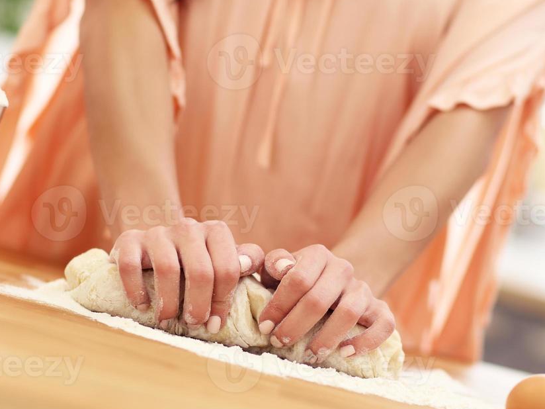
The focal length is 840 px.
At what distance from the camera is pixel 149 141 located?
0.98m

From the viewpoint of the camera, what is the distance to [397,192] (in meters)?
1.00

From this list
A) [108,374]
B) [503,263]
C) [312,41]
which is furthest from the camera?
[503,263]

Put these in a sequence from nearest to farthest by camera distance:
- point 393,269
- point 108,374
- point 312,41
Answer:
point 108,374 < point 393,269 < point 312,41

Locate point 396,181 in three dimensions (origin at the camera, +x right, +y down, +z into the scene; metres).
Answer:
(0.15, -0.03, 1.02)

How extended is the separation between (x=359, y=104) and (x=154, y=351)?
76 cm

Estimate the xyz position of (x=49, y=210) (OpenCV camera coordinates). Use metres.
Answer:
(-0.32, 0.01, 1.21)

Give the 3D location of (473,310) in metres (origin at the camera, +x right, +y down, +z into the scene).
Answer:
(0.32, 0.17, 1.31)

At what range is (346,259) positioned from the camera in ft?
2.96

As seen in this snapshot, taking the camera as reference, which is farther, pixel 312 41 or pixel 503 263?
pixel 503 263

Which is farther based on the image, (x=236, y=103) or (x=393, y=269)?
(x=236, y=103)

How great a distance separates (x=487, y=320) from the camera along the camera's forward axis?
1.32m

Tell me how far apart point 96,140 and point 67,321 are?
485 mm

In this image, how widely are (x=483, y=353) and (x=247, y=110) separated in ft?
5.37

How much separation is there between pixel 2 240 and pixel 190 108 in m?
0.33

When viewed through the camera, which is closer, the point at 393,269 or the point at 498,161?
the point at 393,269

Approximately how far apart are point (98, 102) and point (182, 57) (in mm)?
243

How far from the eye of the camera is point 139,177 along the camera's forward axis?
3.09ft

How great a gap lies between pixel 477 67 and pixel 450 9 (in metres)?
0.17

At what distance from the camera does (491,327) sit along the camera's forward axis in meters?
2.53

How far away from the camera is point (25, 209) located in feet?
3.97

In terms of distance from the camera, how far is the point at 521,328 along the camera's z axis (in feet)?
8.18

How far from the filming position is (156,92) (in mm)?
1018
